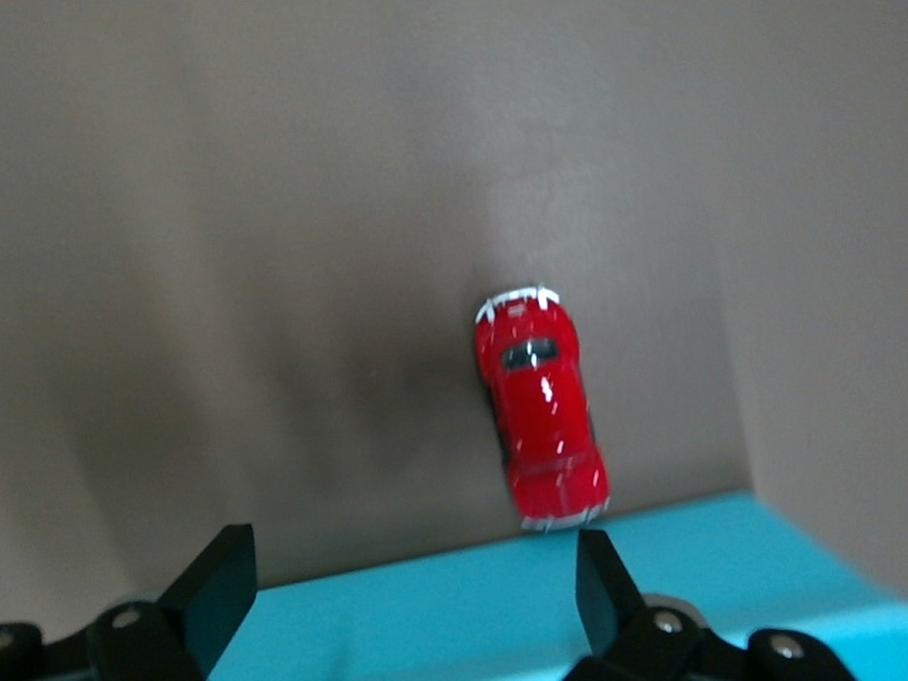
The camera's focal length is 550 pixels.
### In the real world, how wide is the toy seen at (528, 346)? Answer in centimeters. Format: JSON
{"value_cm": 4}

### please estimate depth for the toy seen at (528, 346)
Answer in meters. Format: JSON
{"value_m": 0.24}

